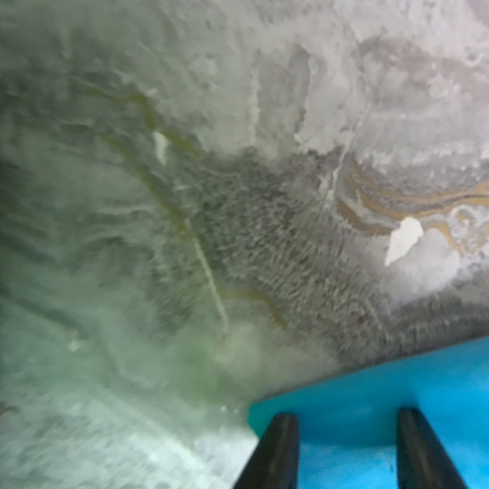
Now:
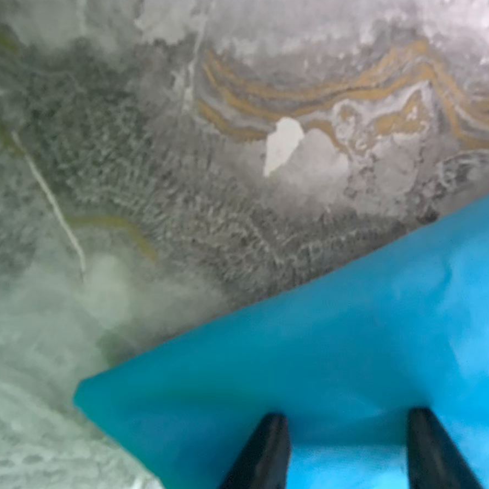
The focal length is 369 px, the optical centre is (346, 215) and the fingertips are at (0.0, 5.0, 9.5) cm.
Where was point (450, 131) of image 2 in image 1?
out of view
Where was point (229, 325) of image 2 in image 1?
[348, 383]
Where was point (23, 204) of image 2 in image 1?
[185, 276]
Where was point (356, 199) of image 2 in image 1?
[462, 289]
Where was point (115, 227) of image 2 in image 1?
[256, 300]
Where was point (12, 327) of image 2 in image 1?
[163, 375]
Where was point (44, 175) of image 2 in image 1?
[205, 254]
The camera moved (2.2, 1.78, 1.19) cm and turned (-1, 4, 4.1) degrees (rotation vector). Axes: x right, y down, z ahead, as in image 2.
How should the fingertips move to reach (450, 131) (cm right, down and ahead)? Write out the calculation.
Same point in image 1: out of view, so can't triangulate
Depth ≈ 8.5 cm
Right of the camera = (x - centre x) · depth / focal length = (450 - 346) · 8.5 / 369 = 2.4 cm
Down from the camera = (y - centre y) · depth / focal length = (131 - 215) · 8.5 / 369 = -1.9 cm
From the fingertips = (right, down, depth) - fingertips = (2.4, -1.9, 8.5) - (0.0, 5.0, 9.5) = (2.4, -6.9, -1.0) cm
Is that point where the fingertips would close? no
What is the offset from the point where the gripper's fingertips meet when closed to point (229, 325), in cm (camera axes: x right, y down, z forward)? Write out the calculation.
Same point in image 1: (348, 383)
Lens distortion: small
Corrected for the turn = (348, 383) rotated by (1, -4, -4.1) degrees = (334, 376)
Shift in x = 334 - 229 = 105 px
Pixels from centre = 334 - 346 = -12 px
Depth = (focal length · move right - pixels from centre · move ahead) / shift = (369 · 2.2 - (-12) · 1.19) / 105 = (811.8 - (-14.28)) / 105 = 826.08 / 105 = 7.9 cm
Right of the camera = (x - centre x) · depth / focal length = (229 - 346) · 7.9 / 369 = -2.5 cm
Down from the camera = (y - centre y) · depth / focal length = (325 - 215) · 7.9 / 369 = 2.4 cm
From the fingertips = (right, down, depth) - fingertips = (-2.5, 2.4, 7.9) - (0.0, 5.0, 9.5) = (-2.5, -2.6, -1.6) cm
Is that point where the fingertips would close? no
